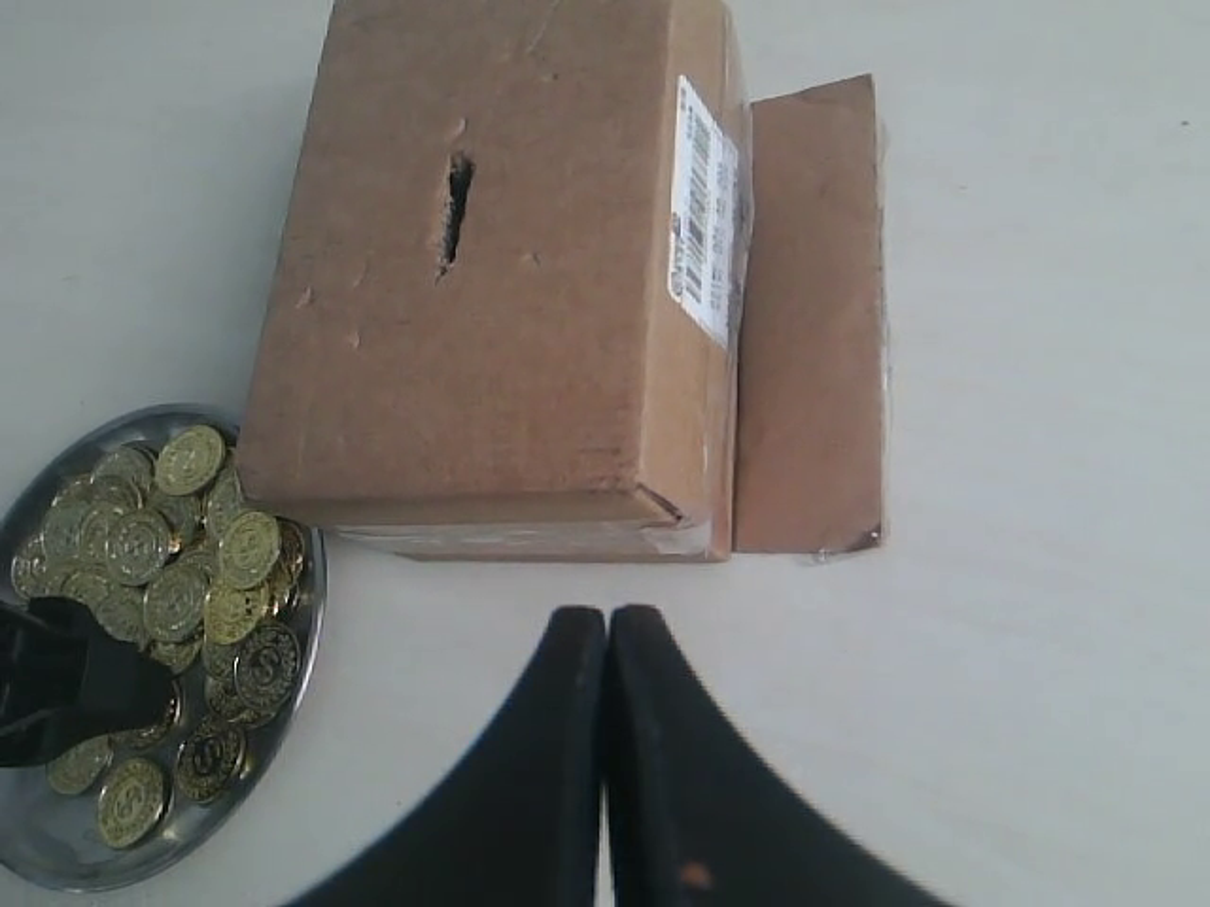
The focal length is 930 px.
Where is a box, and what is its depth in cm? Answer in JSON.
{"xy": [494, 376], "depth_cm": 26.2}
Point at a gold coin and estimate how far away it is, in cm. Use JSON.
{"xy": [191, 458], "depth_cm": 41.6}
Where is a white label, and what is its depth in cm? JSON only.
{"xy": [708, 159], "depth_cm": 29.9}
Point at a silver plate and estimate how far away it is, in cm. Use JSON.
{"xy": [51, 845], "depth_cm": 38.1}
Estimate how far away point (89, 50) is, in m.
0.577
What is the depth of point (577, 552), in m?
0.323
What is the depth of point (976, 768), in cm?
28.1
